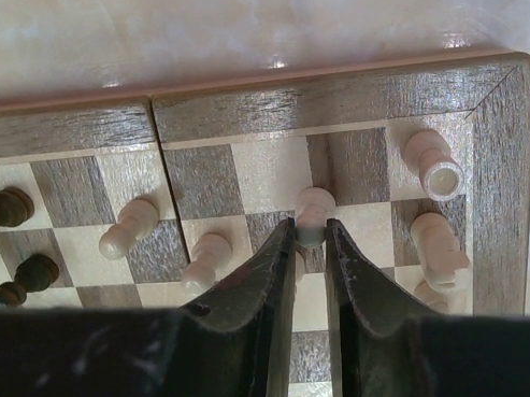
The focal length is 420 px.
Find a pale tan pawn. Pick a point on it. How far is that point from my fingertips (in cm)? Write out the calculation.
Where the fingertips would meet: pixel (311, 228), depth ≈ 14.9 cm
Pale tan pawn: pixel (140, 216), depth ≈ 16.7 cm
Ahead = object depth - fingertip depth = 16.7 - 14.9 = 1.8 cm
Right of the fingertips ≈ -6.9 cm
Down from the fingertips ≈ -0.2 cm
Straight-line distance = √(ahead² + right² + down²) = √(1.8² + (-6.9)² + (-0.2)²) = 7.1 cm
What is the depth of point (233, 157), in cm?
16.7
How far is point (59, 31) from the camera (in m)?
0.179
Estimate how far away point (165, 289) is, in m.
0.190
